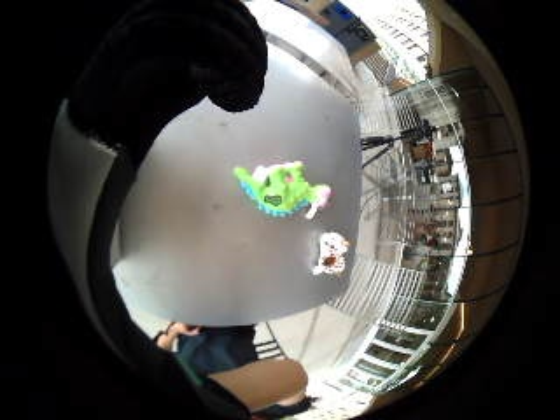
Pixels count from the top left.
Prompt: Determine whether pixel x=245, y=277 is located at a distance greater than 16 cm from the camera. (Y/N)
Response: Y

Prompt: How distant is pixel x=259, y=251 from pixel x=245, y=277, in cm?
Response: Just about 9.1 cm.

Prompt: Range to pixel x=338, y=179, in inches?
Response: 21.0 in or so.

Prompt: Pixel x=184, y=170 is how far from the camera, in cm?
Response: Looks like 25.2 cm.

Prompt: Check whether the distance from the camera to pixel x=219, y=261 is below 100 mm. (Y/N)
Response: N

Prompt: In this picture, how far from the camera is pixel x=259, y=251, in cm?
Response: Estimated at 36.7 cm.

